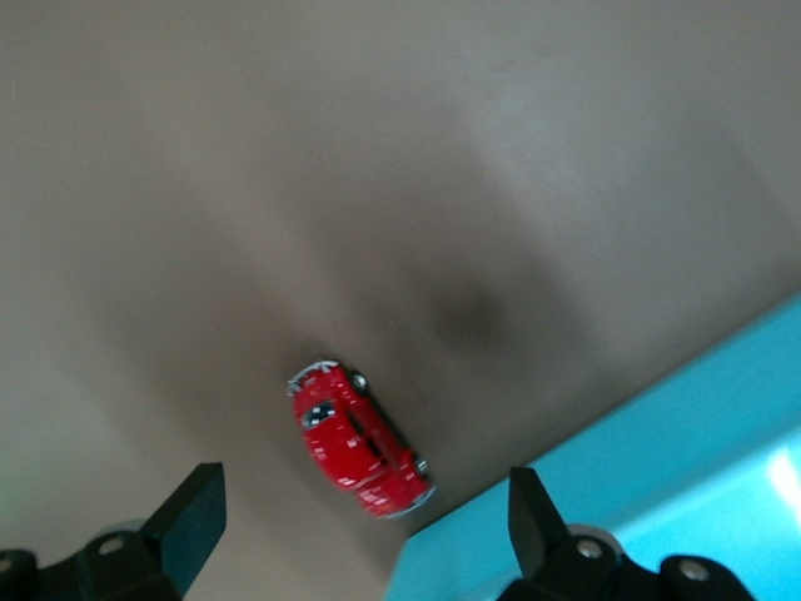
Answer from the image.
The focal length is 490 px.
**Does the toy lie left or right of the jaws? Return JSON.**
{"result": "left"}

**Tell me the distance from the camera to the toy. I need it in inches. Return JSON.**
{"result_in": 11.0}

